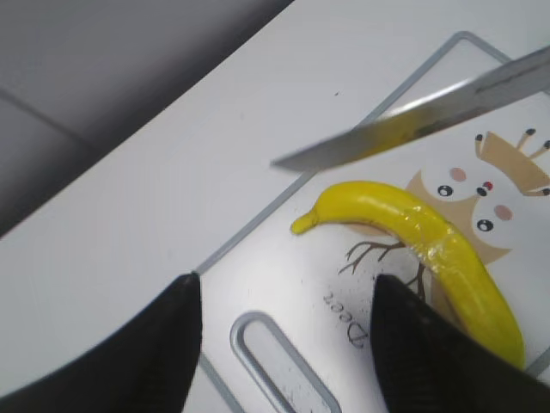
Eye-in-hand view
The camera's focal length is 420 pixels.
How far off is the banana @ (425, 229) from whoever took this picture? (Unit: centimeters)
~30 centimeters

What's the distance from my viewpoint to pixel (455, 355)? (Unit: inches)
~3 inches

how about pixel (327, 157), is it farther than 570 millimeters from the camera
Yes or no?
No

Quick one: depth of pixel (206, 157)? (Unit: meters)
~0.39 meters

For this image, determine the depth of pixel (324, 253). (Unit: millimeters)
~341 millimeters

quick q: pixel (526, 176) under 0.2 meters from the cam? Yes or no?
No

